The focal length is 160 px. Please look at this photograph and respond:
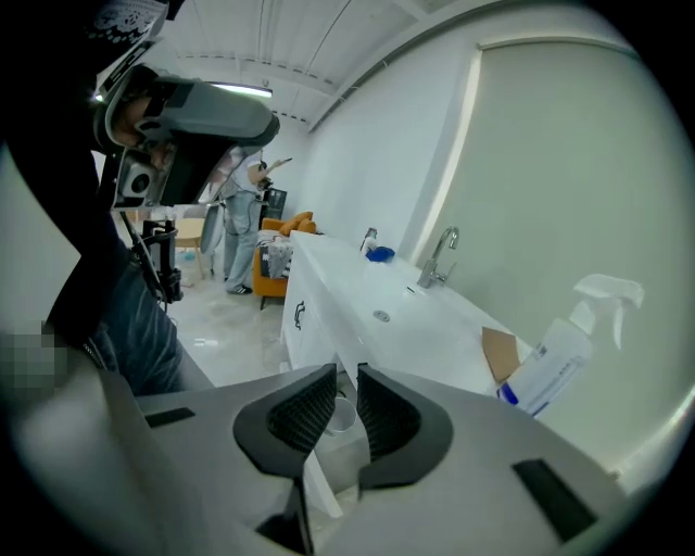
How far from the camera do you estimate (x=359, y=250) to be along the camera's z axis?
0.944 metres

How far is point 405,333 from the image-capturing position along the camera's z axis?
31.1 cm

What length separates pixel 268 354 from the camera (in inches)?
37.05

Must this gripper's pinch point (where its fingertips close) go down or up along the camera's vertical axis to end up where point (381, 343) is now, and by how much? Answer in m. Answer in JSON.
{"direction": "down", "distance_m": 0.045}

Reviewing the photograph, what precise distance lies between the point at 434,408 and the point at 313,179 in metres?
2.862

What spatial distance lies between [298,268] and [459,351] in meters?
0.678

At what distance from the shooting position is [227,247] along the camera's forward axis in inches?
50.61

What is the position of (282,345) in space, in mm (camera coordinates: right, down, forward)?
(-450, 427, 1017)

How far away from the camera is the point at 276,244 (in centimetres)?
116.3

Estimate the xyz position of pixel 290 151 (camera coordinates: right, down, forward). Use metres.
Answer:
(-1.371, -3.080, 3.060)

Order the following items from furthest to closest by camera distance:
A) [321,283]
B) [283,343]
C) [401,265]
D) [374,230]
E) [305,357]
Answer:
[283,343]
[374,230]
[401,265]
[305,357]
[321,283]

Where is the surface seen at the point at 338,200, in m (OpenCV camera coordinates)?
(-0.105, -0.802, 1.467)

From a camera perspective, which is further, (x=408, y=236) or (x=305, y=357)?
(x=408, y=236)

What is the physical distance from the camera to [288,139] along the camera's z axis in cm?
290.6

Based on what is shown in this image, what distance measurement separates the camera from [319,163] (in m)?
2.111

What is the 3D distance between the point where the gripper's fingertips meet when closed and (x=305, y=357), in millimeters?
564

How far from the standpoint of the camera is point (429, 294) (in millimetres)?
572

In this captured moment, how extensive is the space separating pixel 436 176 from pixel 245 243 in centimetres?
140.8

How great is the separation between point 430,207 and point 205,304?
5.674 feet

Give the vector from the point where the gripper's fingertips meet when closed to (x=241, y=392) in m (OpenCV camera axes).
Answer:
(-0.042, -0.003, -0.049)

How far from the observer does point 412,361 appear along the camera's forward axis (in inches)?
9.42

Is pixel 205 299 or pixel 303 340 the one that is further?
pixel 205 299

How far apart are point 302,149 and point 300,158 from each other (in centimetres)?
22.7

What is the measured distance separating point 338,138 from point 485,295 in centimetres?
225.5

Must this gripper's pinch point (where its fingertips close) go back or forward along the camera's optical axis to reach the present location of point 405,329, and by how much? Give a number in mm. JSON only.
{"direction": "forward", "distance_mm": 222}

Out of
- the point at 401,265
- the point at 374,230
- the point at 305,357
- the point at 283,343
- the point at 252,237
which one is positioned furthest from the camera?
the point at 252,237
